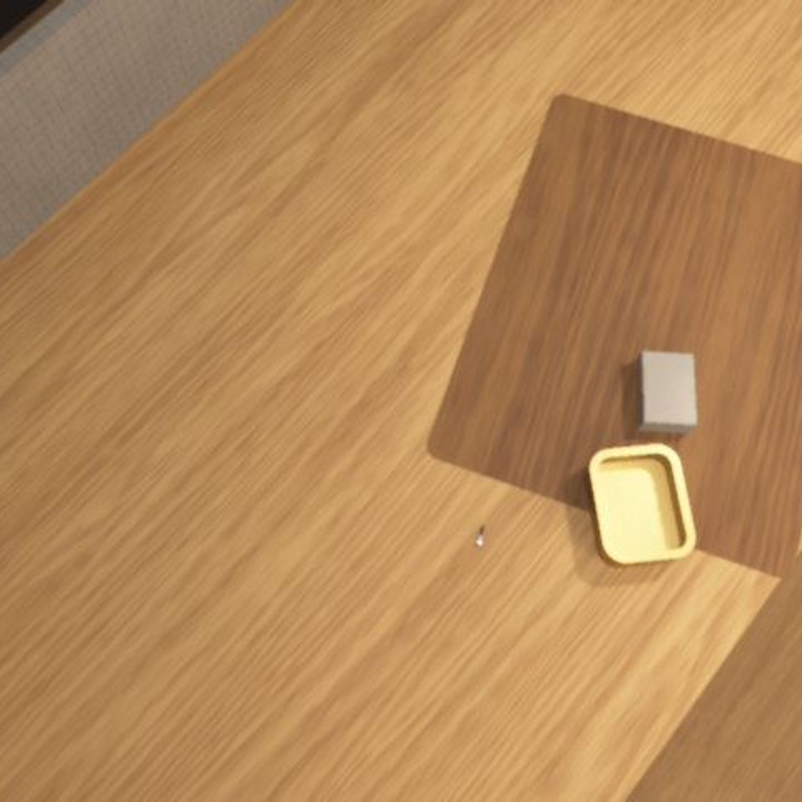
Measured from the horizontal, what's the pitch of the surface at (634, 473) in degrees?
0

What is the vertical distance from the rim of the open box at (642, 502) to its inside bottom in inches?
1

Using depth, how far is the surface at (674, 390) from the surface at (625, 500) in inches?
5

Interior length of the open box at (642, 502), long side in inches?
4

